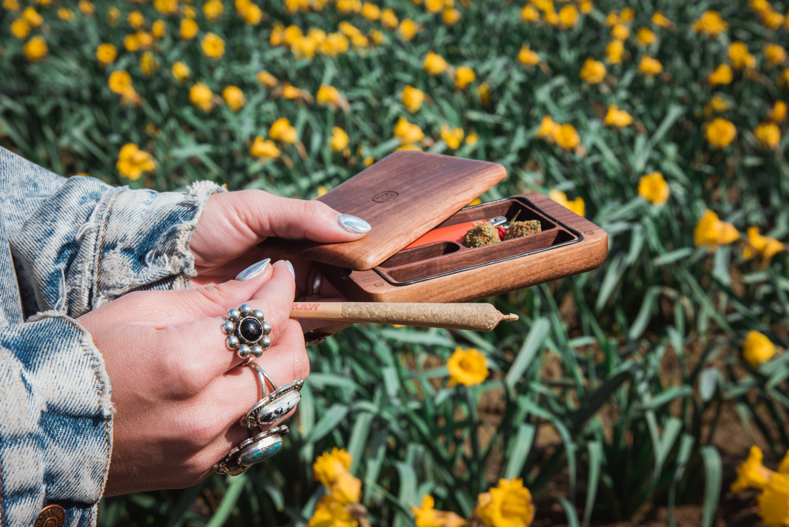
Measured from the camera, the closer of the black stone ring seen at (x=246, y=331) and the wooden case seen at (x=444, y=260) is the black stone ring.
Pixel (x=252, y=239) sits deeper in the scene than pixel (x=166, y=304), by 6.2 cm.
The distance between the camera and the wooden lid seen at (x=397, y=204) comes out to 35.8 cm.
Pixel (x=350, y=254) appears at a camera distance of 33.1 cm.
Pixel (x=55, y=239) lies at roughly 34.1 cm from the camera.
